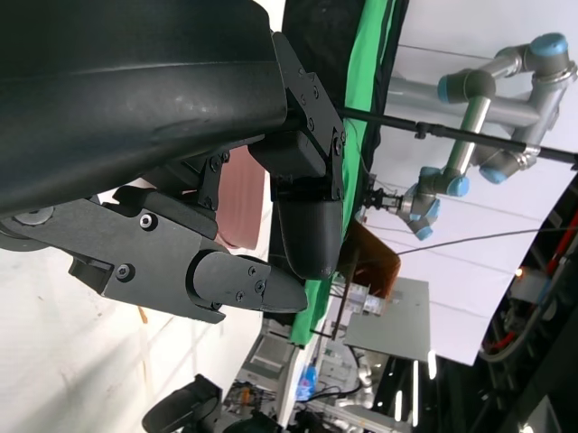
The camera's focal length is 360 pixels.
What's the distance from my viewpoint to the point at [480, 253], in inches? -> 85.4 in
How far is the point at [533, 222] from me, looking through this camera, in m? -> 1.986 m
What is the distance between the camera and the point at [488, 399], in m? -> 4.086 m
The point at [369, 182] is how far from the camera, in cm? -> 152.8 cm
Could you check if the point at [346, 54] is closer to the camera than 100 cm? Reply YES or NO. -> YES
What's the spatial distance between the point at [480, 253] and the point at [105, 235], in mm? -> 2409 mm
